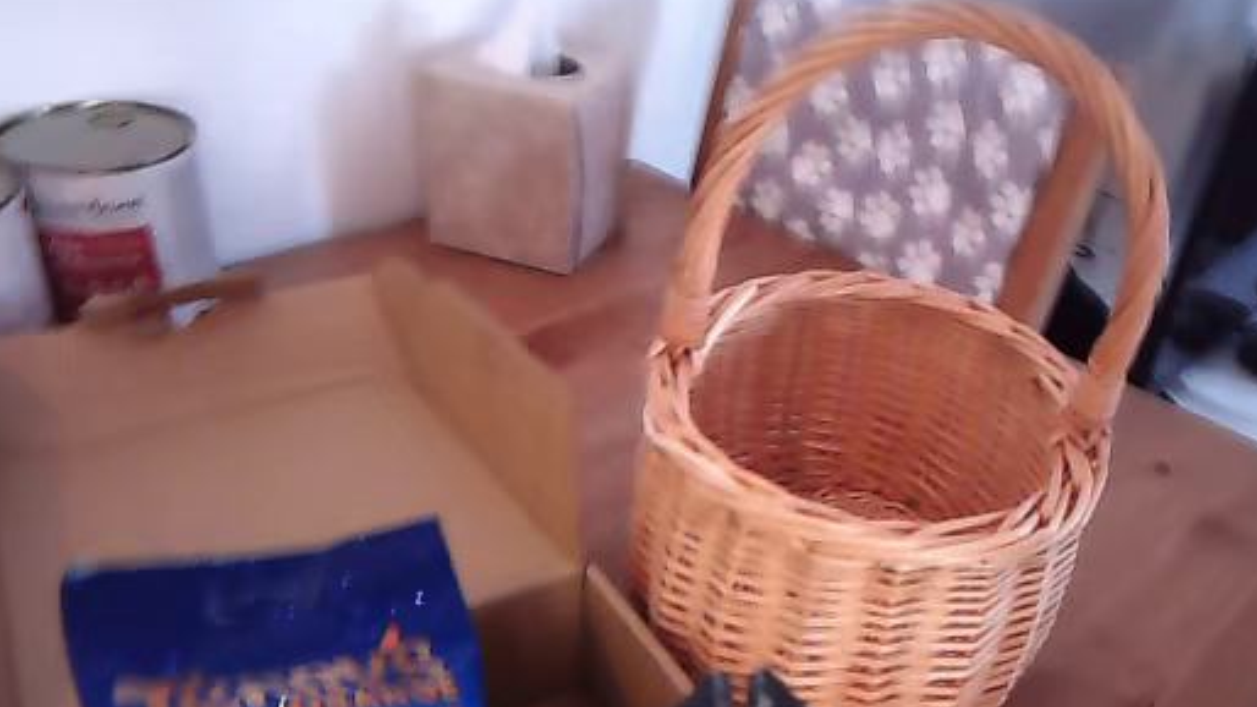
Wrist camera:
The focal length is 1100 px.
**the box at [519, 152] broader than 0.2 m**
No.

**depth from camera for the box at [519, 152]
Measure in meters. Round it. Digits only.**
0.72

